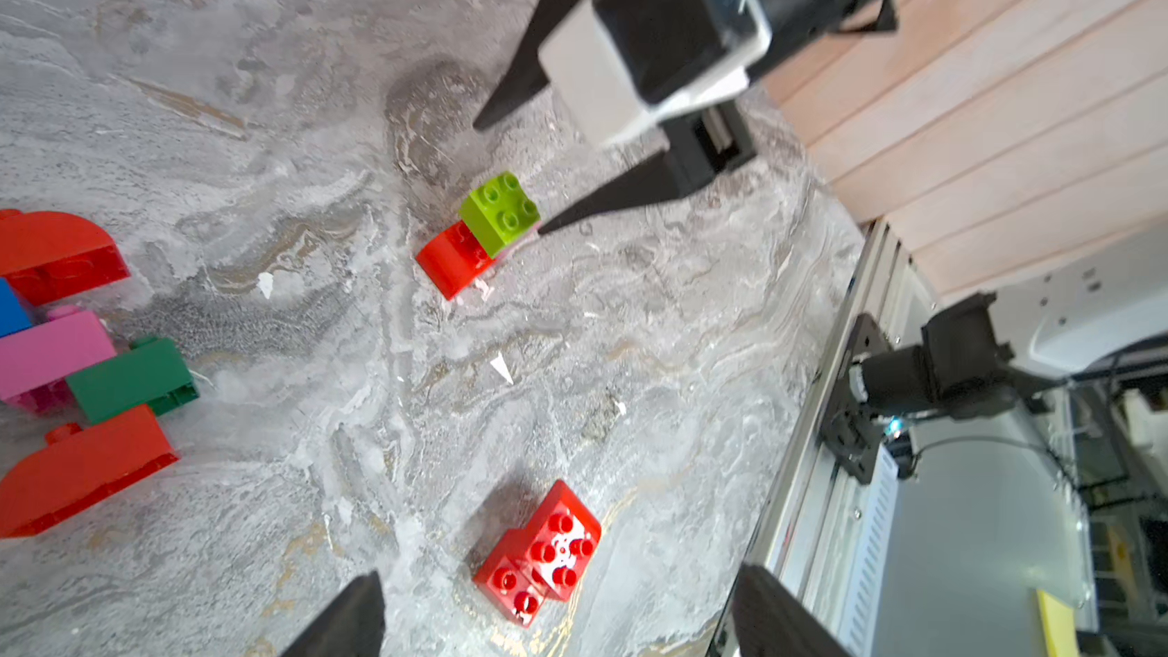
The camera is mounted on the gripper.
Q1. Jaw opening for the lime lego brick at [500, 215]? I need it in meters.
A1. 0.035 meters

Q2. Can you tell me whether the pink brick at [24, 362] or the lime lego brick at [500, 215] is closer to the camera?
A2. the pink brick

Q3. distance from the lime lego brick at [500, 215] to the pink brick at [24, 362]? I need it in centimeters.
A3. 18.7 centimeters

